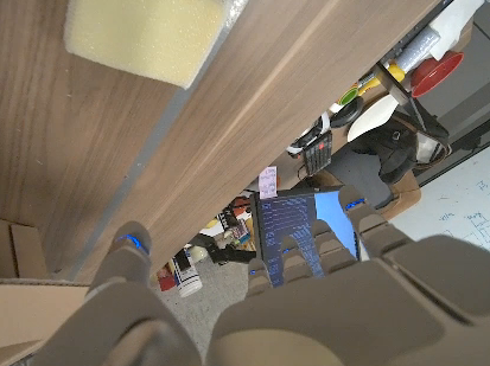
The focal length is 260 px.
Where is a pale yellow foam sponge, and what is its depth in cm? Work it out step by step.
Location: (142, 29)
Edges: (71, 3), (214, 42)
Apparent size = √((214 − 71)² + (42 − 3)²) = 148 px
Real size ≈ 10.1 cm
Distance from the camera = focal length × real size / apparent size = 260 × 10.1 / 148 = 17.7 cm
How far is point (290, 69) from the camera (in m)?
0.315
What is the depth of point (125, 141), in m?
0.287
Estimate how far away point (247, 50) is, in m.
0.261
